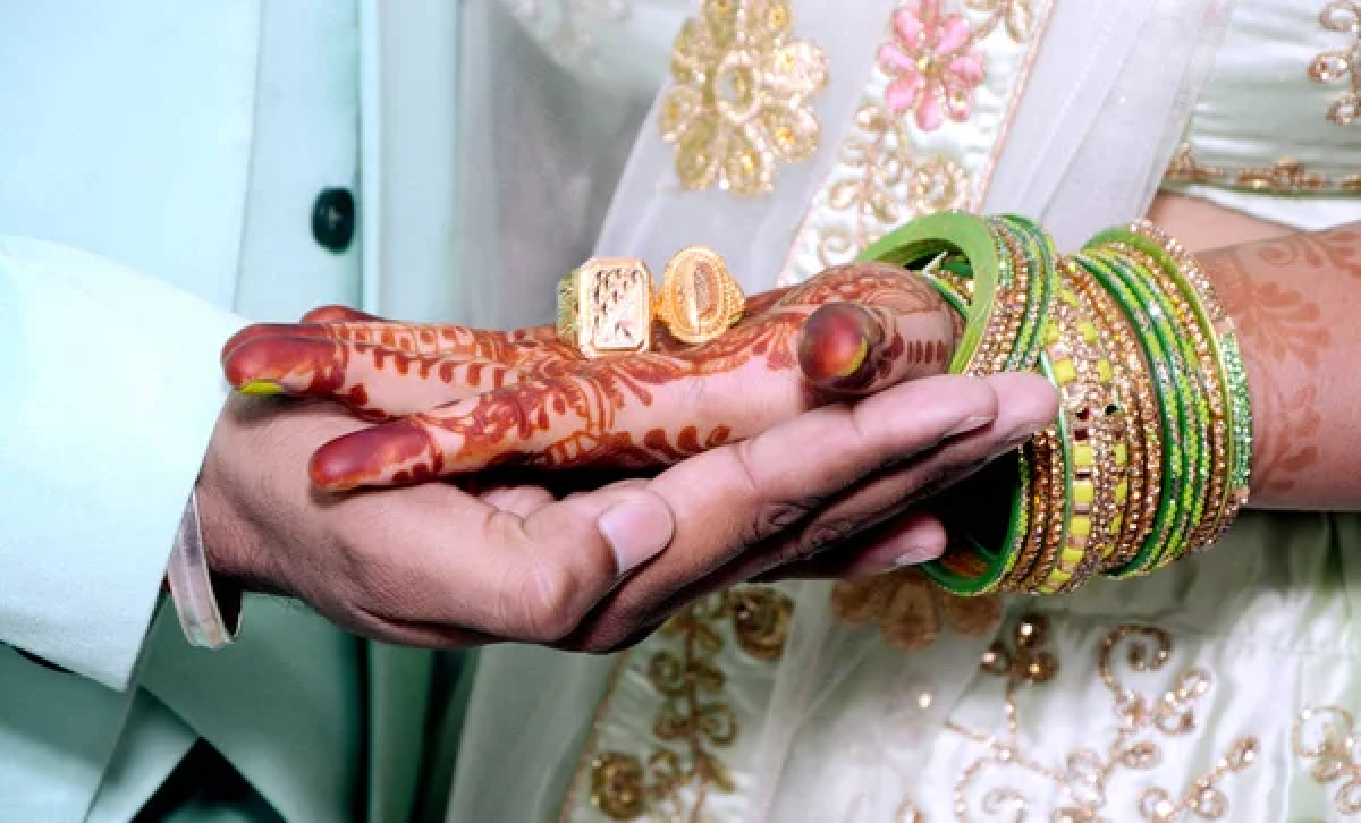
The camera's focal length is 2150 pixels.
The depth at the green glass bangle at (1196, 386) is 48.0cm.
Of the two, point (1094, 411) and point (751, 164), the one nearest the camera is point (1094, 411).
The straight-line distance between the green glass bangle at (1196, 386) and the gold ring at (606, 307) is 13.3cm.
The range from the camera to point (808, 200) is 56.8cm.
Seen from the camera, the gold ring at (606, 307) lies at a depth of 48.6cm.
The camera is separated from point (575, 672) by 58.5cm.
